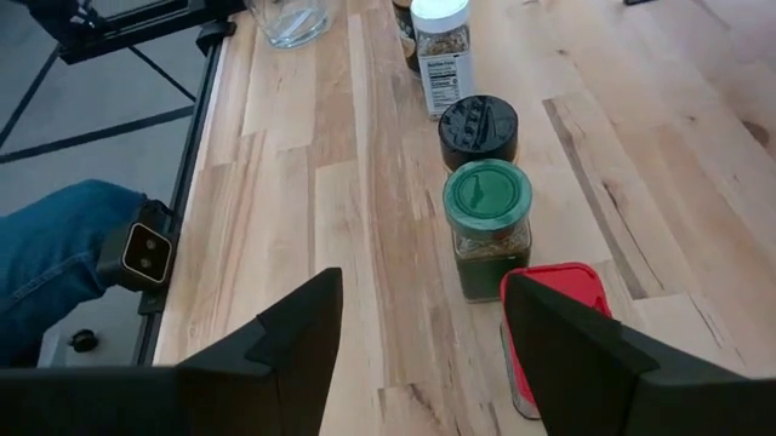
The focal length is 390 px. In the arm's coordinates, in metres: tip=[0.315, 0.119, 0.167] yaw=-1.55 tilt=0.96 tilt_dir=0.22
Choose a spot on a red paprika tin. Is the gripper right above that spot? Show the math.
Red paprika tin: at (575, 282)
Spot straight below the gripper: (480, 393)
Error right in the picture ≈ 0.056 m
Error up in the picture ≈ 0.036 m
Picture right, in the arm's axes = (cos(yaw), sin(yaw)) = (cos(-1.55), sin(-1.55)) = (0.021, -1.000)
Picture up, in the arm's axes = (-sin(yaw), cos(yaw)) = (1.000, 0.021)
Move = error right · picture right + error up · picture up = 0.056 · (0.021, -1.000) + 0.036 · (1.000, 0.021) = (0.037, -0.055) m
Goal = tip + move = (0.315, 0.119) + (0.037, -0.055) = (0.352, 0.064) m
Distance to move = √(0.037² + (-0.055)²) = 0.066 m
Lined up (within 0.02 m)? 0.066 ≥ 0.02, so no
